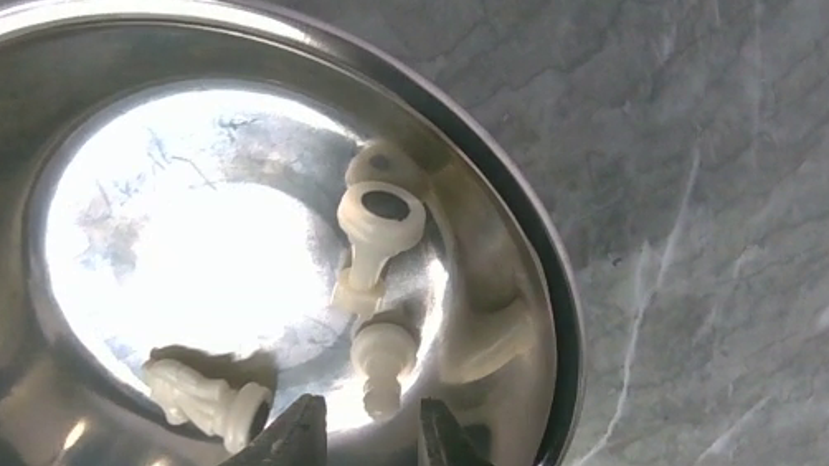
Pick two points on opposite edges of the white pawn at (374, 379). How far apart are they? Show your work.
Physical size ≈ 2.1 cm
Endpoints: (365, 410), (392, 324)
Apparent size = √((392 - 365)² + (410 - 324)²) = 90 px
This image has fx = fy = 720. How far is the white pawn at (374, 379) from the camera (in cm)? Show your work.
Distance from the camera = focal length · physical size / apparent size = 720 · 2.1 / 90 = 16.8 cm
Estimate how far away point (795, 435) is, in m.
0.19
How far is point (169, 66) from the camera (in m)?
0.13
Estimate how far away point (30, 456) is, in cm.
16.5
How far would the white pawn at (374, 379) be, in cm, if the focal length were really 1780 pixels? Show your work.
Distance from the camera = focal length · physical size / apparent size = 1780 · 2.1 / 90 = 41.5 cm
